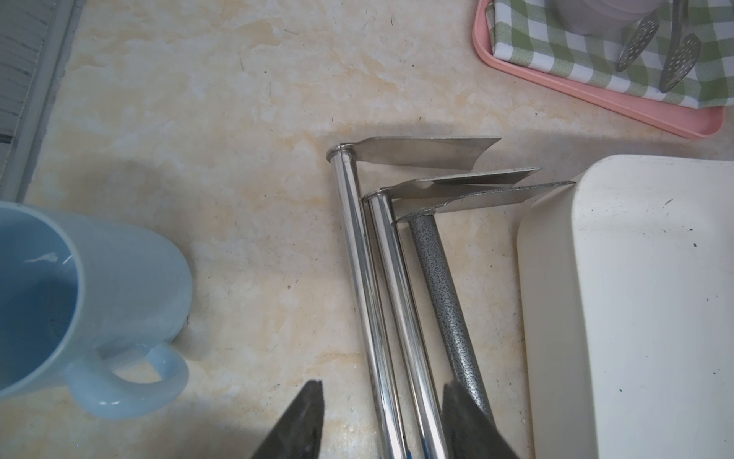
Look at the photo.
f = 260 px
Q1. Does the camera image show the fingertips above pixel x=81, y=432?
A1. yes

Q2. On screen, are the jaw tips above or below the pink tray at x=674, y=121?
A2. below

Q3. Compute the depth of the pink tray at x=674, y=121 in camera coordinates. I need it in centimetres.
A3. 28.8

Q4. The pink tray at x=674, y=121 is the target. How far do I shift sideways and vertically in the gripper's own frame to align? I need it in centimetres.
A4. right by 33.8 / up by 6.7

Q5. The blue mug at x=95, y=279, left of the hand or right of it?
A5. left

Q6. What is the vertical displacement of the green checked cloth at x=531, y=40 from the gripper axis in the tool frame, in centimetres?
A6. up by 13.9

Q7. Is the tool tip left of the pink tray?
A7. yes

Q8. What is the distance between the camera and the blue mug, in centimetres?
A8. 13.1

